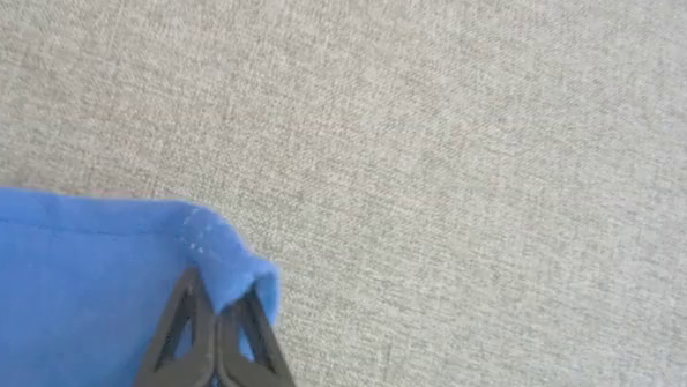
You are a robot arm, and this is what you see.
Report the point-to-point distance between the point at column 629, row 349 and the point at column 388, row 164.
A. 4.6 cm B. 18.3 cm C. 9.1 cm D. 2.3 cm
Answer: C
Say whether the point at column 388, row 164 sits closer to the lens than the point at column 606, row 248 does.
A. No B. Yes
Answer: B
How much distance separates the camera from the point at column 323, row 57?
A. 10.0 cm B. 25.6 cm C. 16.0 cm D. 6.3 cm
Answer: C
What distance is there between the point at column 410, row 378 and the point at column 374, row 215?
A. 8.9 cm B. 2.1 cm C. 18.5 cm D. 4.3 cm
Answer: D
As seen in the photo, which lies farther from the camera: the point at column 410, row 378 or the point at column 629, row 349?
A. the point at column 410, row 378 B. the point at column 629, row 349
Answer: B
Find the distance between the point at column 611, row 288 and the camera.
A. 10.2 cm B. 18.8 cm
Answer: B
how far is the point at column 606, row 248 from the point at column 323, row 57 in real life
A. 15.9 cm B. 10.2 cm
Answer: B
What's the camera depth reading for the point at column 374, row 215?
A. 3.8 cm B. 31.9 cm C. 7.8 cm D. 15.8 cm
Answer: D
